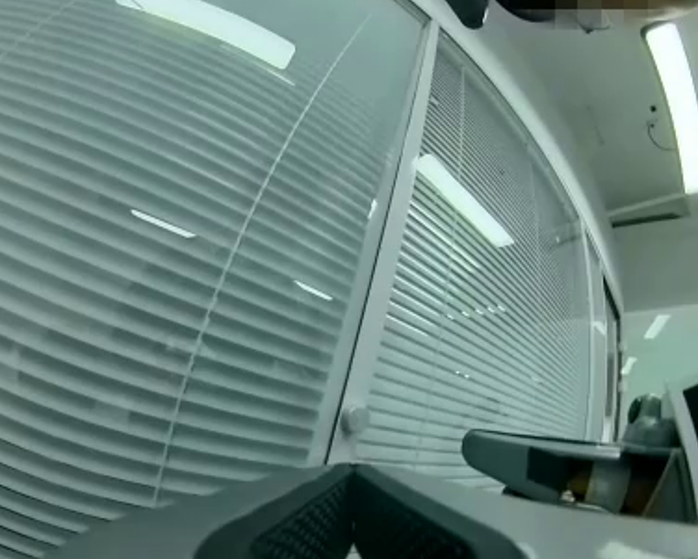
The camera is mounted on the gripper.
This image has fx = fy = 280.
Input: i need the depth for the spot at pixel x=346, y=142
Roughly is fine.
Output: It's 40 cm away.
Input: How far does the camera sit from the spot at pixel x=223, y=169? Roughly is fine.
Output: It's 29 cm away.
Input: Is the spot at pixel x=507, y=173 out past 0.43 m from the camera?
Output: yes
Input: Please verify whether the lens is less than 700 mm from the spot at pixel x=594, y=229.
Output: no
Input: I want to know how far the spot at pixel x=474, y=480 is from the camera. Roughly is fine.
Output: I'd estimate 39 cm.
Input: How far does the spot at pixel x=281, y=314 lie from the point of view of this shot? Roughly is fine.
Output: Maybe 29 cm.
